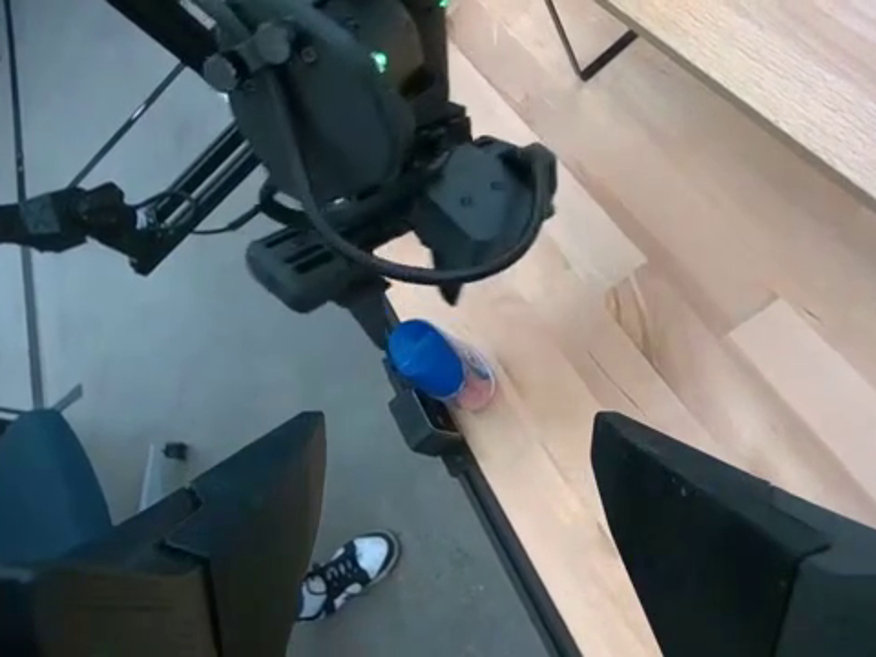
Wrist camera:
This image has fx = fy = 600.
how much distance between gripper fingers and the blue oval bottle
Approximately 30.4 centimeters

